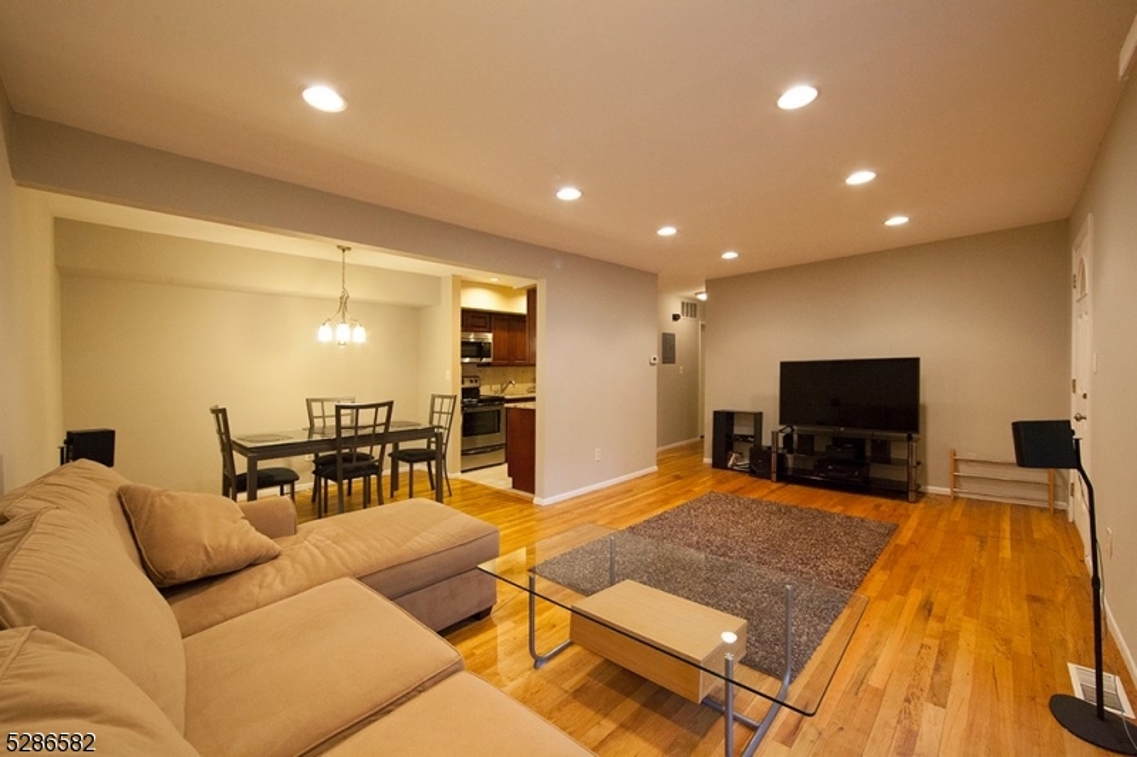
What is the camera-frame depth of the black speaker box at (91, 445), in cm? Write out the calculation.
Opposite edges: (60, 448), (115, 447)
Physical span across the view ~ 29.6 cm
Apparent span = sqrt((115 - 60)**2 + (448 - 447)**2) = 55 px
Focal length ~ 470 px
Depth = focal length * physical span / apparent span = 470 * 29.6 / 55 = 252.9 cm
